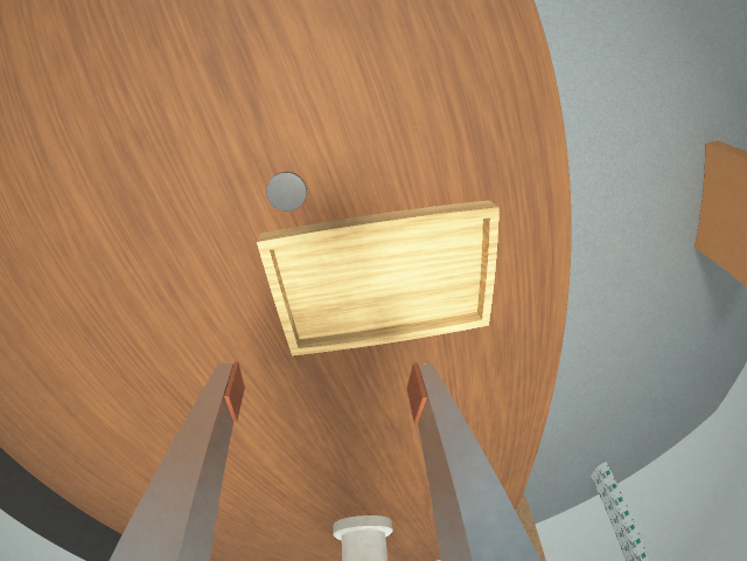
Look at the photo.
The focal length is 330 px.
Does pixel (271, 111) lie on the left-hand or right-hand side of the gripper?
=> Left
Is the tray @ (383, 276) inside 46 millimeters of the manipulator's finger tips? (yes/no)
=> No
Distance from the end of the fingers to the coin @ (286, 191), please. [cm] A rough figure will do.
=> Roughly 10 centimeters
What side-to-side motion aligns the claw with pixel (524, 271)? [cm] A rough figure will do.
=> Right 13 centimeters
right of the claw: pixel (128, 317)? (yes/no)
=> No
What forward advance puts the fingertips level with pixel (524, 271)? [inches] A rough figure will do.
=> Roughly 4 inches
